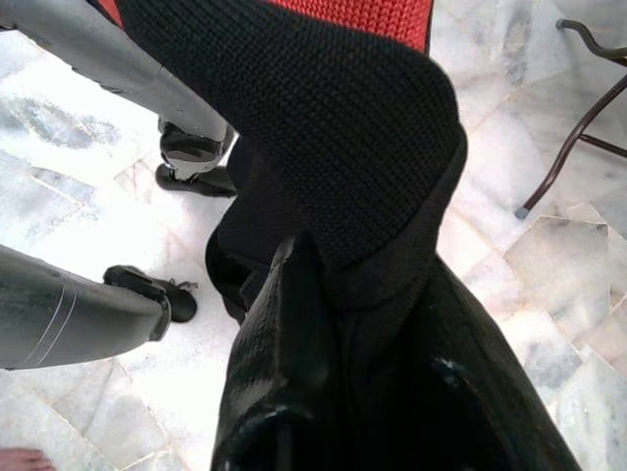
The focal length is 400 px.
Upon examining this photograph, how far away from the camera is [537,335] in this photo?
3.076 feet

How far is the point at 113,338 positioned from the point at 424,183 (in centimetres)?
39.7

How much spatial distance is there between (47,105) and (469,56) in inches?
39.88

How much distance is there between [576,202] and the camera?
101.2 cm

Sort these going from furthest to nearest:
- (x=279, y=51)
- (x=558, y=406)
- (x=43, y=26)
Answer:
1. (x=558, y=406)
2. (x=43, y=26)
3. (x=279, y=51)

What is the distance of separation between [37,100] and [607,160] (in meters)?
1.389

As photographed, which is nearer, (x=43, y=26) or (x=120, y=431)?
(x=43, y=26)

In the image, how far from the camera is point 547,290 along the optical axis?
37.80 inches

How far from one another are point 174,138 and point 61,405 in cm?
63.7

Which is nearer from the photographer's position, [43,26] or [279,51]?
[279,51]

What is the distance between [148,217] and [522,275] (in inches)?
34.34

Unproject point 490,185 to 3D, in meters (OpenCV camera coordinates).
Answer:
(0.436, -0.113, 0.979)

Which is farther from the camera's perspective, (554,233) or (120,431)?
(554,233)

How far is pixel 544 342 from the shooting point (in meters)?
0.938

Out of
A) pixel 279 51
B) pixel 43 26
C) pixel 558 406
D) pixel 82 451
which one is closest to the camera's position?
pixel 279 51

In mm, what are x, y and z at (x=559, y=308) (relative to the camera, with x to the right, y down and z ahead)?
(597, 187, 959)

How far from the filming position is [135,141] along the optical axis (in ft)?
2.803

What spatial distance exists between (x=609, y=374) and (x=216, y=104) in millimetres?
1207

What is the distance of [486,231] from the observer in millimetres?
958

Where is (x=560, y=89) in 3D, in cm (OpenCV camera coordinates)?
(66.2, -38.1, 105.8)

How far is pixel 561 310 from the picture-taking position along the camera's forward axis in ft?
3.145

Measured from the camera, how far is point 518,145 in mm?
1010

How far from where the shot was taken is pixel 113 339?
1.241ft
